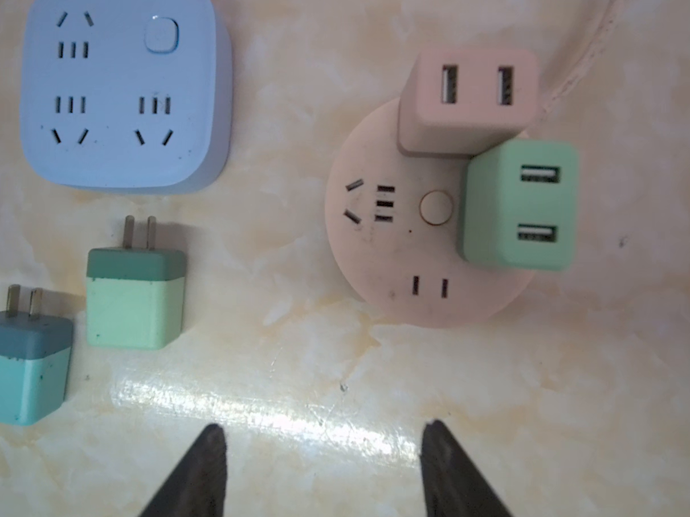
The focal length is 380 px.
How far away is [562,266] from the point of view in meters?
0.129

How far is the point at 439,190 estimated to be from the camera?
0.172 meters

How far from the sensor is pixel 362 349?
20.5 centimetres

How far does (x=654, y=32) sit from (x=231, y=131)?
8.77 inches

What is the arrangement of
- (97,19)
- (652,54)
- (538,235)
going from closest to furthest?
(538,235) → (97,19) → (652,54)

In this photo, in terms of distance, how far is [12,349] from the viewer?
17.9 cm

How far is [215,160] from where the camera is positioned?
0.185m

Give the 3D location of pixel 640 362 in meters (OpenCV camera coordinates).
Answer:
(0.146, 0.047, 0.205)

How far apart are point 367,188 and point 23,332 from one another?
0.179m

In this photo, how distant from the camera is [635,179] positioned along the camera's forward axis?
0.201 metres

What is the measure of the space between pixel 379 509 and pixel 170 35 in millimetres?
244

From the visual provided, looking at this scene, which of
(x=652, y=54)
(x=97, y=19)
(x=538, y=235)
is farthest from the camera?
(x=652, y=54)

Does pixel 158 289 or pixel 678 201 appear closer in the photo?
pixel 158 289

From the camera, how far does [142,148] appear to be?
0.171 metres

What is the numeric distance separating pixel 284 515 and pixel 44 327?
0.153m

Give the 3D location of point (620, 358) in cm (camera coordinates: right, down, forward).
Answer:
(13.7, 4.6, 20.5)

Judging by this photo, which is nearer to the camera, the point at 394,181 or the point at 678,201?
the point at 394,181

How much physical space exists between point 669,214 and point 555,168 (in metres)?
0.119

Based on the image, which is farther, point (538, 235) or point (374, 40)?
point (374, 40)

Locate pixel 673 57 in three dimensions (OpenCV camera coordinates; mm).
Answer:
(165, -96, 198)

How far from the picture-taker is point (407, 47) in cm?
19.8

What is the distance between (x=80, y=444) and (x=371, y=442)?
0.521 feet

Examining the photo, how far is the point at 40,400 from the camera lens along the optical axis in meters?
0.187
